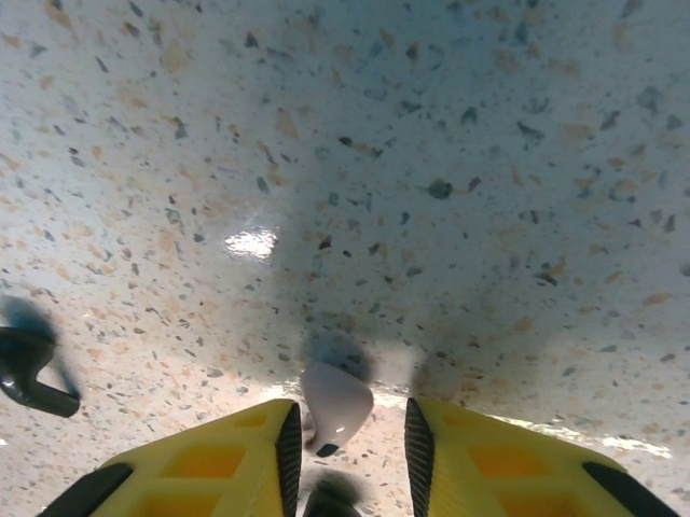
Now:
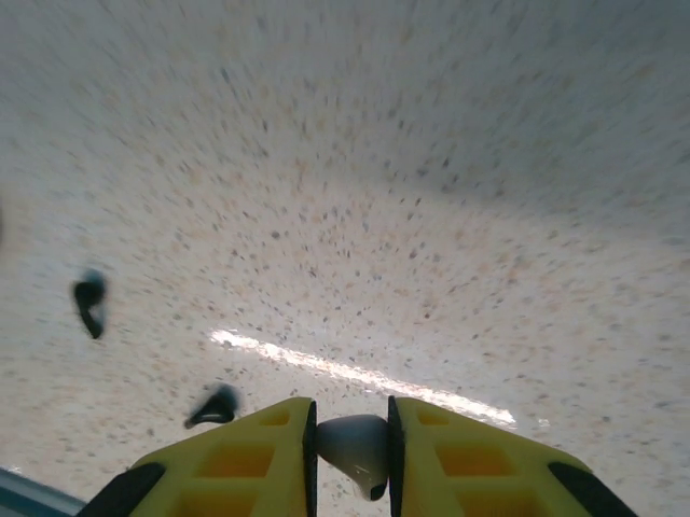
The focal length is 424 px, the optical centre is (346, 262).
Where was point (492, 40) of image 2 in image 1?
out of view
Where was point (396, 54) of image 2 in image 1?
out of view
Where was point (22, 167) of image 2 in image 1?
out of view
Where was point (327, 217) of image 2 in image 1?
[617, 120]
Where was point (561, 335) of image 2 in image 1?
out of view
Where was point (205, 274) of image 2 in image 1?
[257, 293]
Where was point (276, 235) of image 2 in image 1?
[443, 190]
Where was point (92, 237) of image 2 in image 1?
out of view
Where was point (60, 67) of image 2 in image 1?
out of view
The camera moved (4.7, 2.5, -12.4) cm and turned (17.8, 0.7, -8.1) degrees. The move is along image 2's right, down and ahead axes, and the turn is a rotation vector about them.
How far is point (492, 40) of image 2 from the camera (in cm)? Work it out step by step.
Match in image 1: out of view, so can't triangulate
Depth ≈ 15.8 cm
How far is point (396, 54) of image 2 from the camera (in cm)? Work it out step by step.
Match in image 1: out of view, so can't triangulate
Depth ≈ 16.7 cm
